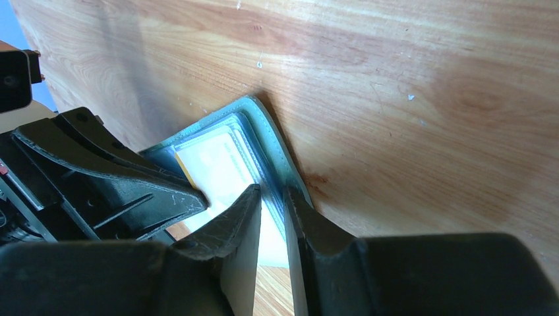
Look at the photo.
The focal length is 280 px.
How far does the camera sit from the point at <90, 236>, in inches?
7.5 inches
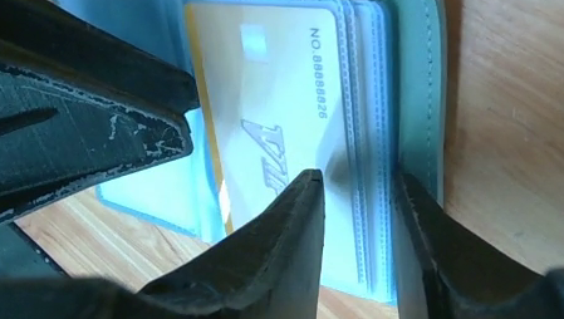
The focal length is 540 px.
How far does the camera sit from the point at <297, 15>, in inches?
5.4 inches
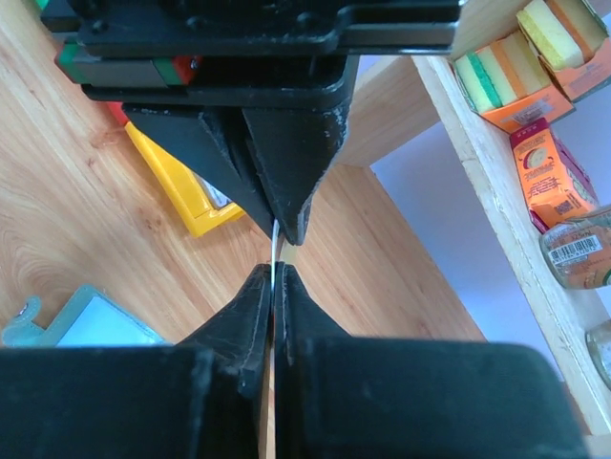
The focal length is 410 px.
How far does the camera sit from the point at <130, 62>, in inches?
3.0 inches
